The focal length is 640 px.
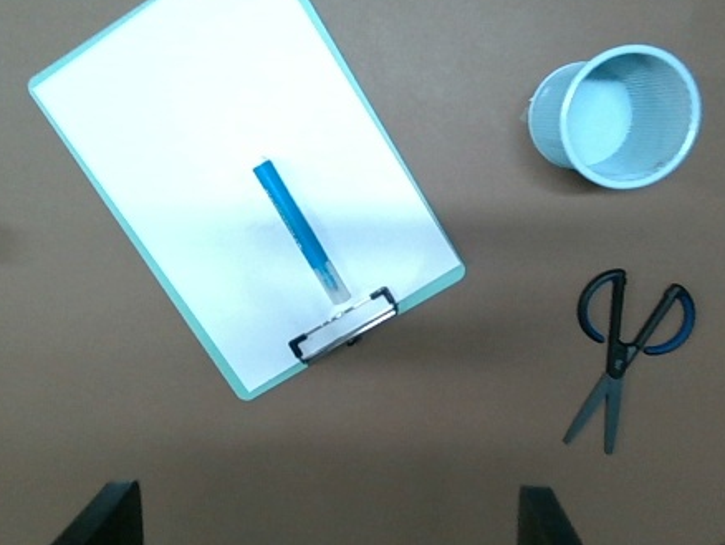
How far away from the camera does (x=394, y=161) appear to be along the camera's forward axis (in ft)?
1.659

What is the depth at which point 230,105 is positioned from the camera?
500 mm

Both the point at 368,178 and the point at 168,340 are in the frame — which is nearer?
the point at 368,178

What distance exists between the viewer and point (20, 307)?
21.30 inches

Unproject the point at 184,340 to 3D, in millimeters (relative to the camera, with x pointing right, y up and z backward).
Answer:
(-150, -57, -544)

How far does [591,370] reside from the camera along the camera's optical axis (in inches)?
21.29

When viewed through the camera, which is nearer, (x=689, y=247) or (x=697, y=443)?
(x=689, y=247)

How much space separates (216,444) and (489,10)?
42.3 centimetres

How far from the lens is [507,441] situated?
21.92 inches

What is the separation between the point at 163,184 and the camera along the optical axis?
515mm

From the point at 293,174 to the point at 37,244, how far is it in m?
0.220

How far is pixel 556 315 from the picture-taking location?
0.531 m

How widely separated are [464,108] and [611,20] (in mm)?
129

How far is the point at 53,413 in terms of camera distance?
56.1cm

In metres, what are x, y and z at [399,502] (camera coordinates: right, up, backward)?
(0.033, -0.206, -0.572)

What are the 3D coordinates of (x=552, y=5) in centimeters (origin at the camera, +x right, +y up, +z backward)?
(14.4, 20.2, -48.0)

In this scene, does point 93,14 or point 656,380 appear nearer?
point 93,14

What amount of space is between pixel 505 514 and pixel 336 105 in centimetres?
38.5

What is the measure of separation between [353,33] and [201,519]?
0.437m

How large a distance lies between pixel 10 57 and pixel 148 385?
283 mm

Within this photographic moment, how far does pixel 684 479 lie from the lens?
0.560 metres
